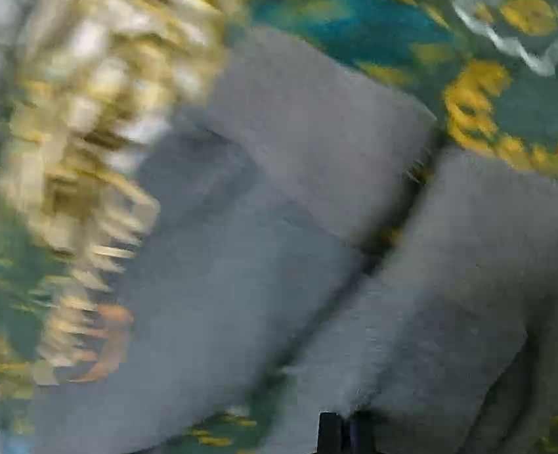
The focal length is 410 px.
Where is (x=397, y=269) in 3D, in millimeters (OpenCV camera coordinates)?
(44, 15, 145)

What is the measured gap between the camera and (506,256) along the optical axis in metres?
0.13

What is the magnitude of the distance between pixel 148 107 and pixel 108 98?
0.04m

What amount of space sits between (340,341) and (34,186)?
252mm

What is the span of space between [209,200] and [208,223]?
0.034 ft

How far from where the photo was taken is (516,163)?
0.461 feet

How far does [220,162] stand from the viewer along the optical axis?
0.18 m

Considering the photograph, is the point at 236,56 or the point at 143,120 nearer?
the point at 236,56

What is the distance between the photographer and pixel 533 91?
137 mm

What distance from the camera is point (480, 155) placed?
0.14 meters

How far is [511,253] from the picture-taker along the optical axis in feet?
0.41

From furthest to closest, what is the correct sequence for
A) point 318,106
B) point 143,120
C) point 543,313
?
point 143,120 > point 318,106 > point 543,313

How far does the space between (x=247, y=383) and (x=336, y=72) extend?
5.64 inches

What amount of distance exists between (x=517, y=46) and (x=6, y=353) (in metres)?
0.42

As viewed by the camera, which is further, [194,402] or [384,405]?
[194,402]

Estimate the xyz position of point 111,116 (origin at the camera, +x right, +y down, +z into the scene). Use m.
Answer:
(-0.103, -0.072, 0.230)

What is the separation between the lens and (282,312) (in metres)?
0.17

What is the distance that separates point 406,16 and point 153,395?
8.97 inches

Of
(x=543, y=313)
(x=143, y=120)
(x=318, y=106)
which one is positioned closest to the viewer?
(x=543, y=313)

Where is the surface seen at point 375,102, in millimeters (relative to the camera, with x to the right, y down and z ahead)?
(34, -49, 146)

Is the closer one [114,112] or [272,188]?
[272,188]

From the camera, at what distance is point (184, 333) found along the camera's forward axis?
0.629 ft

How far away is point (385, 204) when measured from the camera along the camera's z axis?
150 mm
